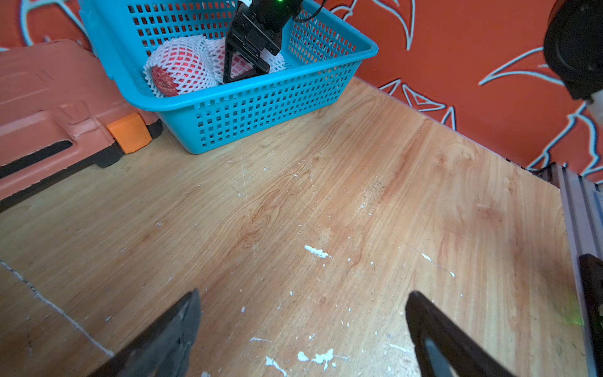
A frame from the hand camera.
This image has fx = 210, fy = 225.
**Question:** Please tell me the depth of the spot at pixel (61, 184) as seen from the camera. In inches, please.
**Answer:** 9.2 in

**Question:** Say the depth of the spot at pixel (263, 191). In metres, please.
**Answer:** 0.275 m

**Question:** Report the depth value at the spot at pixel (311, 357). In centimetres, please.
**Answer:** 18.7 cm

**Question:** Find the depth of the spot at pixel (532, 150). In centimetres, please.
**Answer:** 44.9 cm

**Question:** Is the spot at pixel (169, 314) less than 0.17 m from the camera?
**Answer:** Yes

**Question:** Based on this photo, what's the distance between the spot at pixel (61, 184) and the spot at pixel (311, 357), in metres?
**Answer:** 0.316 m

